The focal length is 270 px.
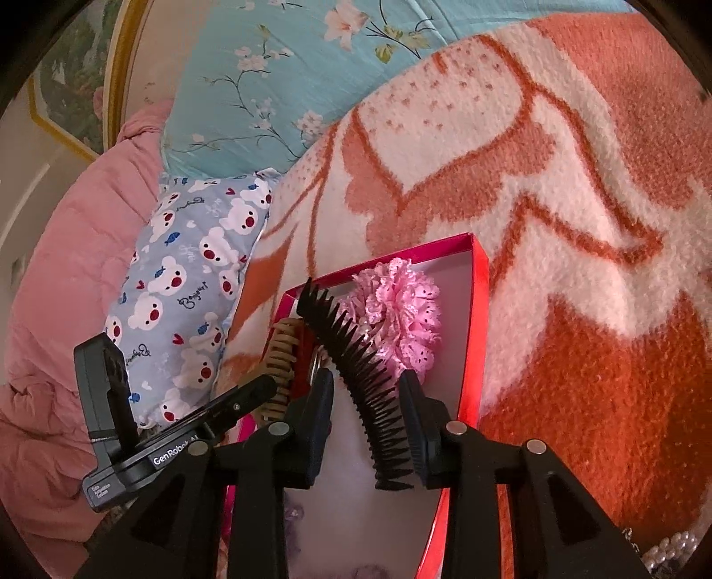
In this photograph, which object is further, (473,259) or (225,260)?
(225,260)

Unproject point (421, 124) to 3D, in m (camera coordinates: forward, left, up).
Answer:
(0.242, -0.064, 0.194)

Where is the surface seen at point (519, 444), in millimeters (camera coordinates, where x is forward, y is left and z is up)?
(106, -78, -68)

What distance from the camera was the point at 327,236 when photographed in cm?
31.0

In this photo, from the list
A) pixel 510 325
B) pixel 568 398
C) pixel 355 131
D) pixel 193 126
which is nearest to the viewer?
pixel 568 398

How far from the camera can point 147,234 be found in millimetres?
394

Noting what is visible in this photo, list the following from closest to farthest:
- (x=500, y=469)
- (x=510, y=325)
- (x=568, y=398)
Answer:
(x=500, y=469), (x=568, y=398), (x=510, y=325)

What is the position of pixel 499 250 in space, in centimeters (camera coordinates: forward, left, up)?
(16.0, -8.9, 3.6)

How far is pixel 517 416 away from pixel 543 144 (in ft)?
0.639

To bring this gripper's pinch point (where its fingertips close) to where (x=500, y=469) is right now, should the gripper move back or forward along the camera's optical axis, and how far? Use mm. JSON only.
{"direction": "back", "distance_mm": 65}

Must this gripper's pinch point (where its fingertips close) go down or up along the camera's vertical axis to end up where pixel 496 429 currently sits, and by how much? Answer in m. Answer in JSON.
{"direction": "down", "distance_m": 0.027}

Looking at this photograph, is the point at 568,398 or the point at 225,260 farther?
the point at 225,260

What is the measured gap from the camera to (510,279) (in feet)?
0.486

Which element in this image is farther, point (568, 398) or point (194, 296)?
point (194, 296)

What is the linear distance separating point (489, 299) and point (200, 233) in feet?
1.479

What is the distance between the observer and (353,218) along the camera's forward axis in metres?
0.283

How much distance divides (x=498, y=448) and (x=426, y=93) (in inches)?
12.35

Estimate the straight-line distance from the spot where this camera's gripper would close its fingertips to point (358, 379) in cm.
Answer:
3.0

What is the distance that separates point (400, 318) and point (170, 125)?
2.161 ft

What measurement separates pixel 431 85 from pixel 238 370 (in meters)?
0.432

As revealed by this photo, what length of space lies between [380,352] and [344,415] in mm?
73

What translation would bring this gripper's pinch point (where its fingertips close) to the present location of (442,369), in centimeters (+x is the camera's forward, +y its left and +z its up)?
(1.7, -4.4, 0.1)

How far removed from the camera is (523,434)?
10.7 cm

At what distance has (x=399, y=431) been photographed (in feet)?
0.453

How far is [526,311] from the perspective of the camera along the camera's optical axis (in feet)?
0.443

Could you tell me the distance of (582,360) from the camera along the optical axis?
0.338ft

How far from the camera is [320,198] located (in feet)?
1.129
